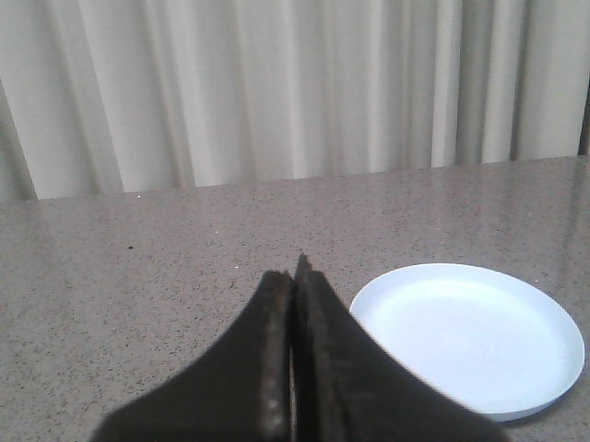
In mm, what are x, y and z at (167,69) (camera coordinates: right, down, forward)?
(-207, -212, 732)

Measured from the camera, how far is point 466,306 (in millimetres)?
434

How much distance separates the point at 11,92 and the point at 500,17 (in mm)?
768

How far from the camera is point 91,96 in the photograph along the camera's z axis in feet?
2.44

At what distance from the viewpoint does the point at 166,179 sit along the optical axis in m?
0.80

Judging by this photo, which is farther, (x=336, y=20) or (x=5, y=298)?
(x=336, y=20)

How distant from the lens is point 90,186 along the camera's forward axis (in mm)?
814

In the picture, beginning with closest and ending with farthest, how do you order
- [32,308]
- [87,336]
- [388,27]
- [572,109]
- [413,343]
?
[413,343] < [87,336] < [32,308] < [388,27] < [572,109]

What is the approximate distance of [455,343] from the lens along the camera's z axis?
388 mm

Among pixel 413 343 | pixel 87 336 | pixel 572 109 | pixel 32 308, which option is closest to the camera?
pixel 413 343

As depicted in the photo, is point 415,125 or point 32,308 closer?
point 32,308

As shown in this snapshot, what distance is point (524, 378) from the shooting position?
13.73 inches

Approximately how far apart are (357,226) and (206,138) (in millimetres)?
305

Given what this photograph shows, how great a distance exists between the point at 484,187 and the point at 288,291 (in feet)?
2.10

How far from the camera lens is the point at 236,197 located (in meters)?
0.73

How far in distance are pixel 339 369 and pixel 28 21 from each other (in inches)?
31.69

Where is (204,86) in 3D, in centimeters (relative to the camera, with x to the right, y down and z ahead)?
(-14.6, -18.2, 72.0)

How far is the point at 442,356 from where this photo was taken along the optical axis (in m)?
0.38

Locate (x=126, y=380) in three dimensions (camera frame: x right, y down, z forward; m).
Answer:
(-0.142, 0.151, 0.383)

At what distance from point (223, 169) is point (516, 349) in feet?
1.77

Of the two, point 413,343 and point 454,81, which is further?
point 454,81

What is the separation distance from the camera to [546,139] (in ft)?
2.54

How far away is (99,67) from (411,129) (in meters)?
0.51
